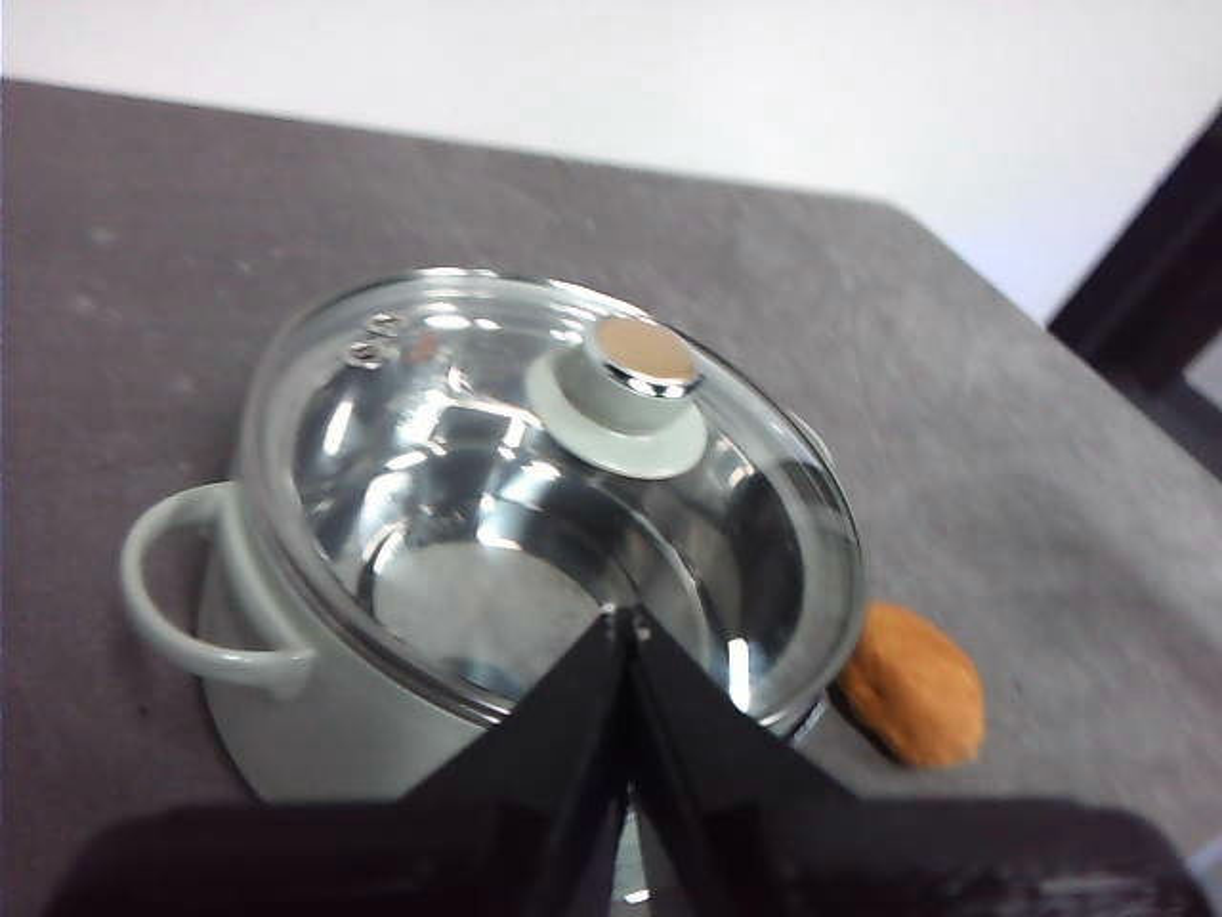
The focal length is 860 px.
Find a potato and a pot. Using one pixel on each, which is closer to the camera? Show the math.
Potato: at (913, 682), depth ≈ 43.8 cm
Pot: at (327, 719), depth ≈ 26.4 cm
Depths: 26.4 < 43.8
Closer: pot
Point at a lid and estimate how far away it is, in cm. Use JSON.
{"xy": [480, 480], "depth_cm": 42.0}
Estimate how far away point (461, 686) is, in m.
0.24
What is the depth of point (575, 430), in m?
0.29
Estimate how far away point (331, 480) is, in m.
0.33
